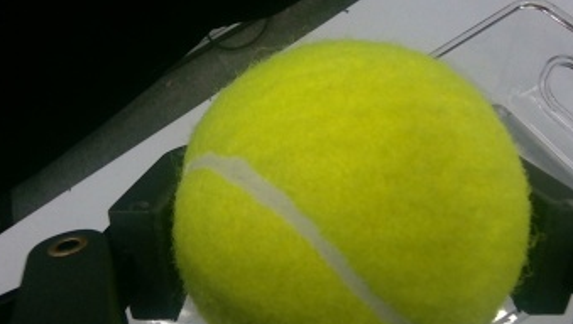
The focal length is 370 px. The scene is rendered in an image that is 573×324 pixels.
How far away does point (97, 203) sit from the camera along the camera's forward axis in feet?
0.913

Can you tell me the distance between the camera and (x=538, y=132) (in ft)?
0.635

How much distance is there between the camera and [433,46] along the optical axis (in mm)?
259

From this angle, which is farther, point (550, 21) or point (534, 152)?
point (534, 152)

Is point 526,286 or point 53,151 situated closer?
point 526,286

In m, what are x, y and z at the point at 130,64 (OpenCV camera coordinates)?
(-0.500, -0.314, 1.228)

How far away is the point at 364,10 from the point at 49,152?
4.436 feet

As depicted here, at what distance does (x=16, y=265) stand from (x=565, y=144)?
365 mm

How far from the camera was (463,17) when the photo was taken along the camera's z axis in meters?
0.263

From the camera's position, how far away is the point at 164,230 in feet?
0.247

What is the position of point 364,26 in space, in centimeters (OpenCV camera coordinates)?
(6.1, -10.7, 28.8)

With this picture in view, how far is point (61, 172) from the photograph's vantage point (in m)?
1.359

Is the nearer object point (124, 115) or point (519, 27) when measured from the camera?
point (519, 27)

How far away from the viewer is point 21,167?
1.307 metres

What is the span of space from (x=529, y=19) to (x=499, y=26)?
1.4cm

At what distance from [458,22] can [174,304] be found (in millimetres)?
270

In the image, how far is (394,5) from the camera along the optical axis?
28.9cm

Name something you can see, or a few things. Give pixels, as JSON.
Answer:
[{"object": "yellow tennis ball", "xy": [349, 206]}]
